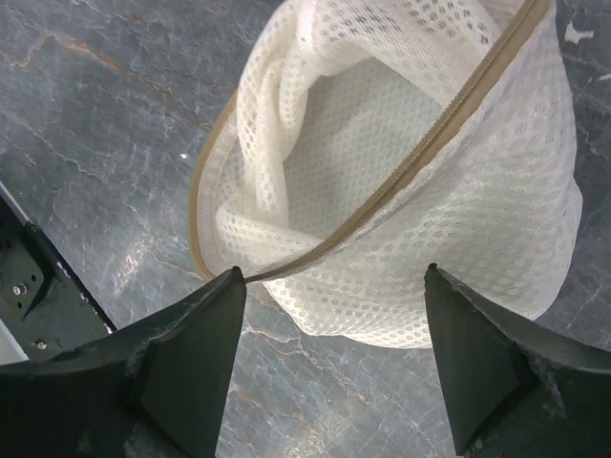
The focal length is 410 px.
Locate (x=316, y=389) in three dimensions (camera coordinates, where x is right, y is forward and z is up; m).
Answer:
(0.008, 0.263, -0.103)

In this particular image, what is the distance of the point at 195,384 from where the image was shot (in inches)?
3.78

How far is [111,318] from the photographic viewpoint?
0.35 m

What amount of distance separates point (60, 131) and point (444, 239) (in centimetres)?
32.0

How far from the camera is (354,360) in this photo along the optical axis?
0.24 m

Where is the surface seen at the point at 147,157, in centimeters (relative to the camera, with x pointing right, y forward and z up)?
(-10.9, 29.7, 4.9)

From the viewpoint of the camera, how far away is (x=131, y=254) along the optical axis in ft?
1.06

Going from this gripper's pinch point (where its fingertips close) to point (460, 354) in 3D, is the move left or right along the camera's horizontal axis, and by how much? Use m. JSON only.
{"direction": "right", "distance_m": 0.028}

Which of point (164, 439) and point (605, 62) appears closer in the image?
point (164, 439)

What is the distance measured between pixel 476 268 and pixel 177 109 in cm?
21.7

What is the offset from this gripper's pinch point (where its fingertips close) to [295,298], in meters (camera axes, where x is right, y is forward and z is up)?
(-0.015, 0.026, -0.012)

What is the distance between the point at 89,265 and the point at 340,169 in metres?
0.24

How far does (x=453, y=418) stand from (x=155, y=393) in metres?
0.08

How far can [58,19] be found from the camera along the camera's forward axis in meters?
0.31

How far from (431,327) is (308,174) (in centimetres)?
13.0

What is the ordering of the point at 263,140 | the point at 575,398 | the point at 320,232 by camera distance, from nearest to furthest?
the point at 575,398, the point at 263,140, the point at 320,232

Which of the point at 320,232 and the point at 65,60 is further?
the point at 65,60

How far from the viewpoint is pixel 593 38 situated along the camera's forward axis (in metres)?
0.16

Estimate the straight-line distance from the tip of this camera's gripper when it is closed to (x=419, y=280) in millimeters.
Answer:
32

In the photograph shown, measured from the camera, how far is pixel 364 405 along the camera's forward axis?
24.7 centimetres

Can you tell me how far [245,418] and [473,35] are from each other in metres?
0.28

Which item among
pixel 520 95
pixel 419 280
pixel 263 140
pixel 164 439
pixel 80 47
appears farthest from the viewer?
pixel 80 47

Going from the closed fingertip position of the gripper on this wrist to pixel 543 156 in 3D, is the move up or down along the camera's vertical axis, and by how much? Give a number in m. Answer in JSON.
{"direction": "up", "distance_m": 0.040}

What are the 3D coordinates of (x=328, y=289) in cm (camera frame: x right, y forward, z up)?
(1.0, 16.4, -2.4)

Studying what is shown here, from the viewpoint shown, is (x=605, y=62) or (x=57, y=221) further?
(x=57, y=221)

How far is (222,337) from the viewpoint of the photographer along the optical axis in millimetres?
118

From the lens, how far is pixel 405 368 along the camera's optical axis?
23.0cm
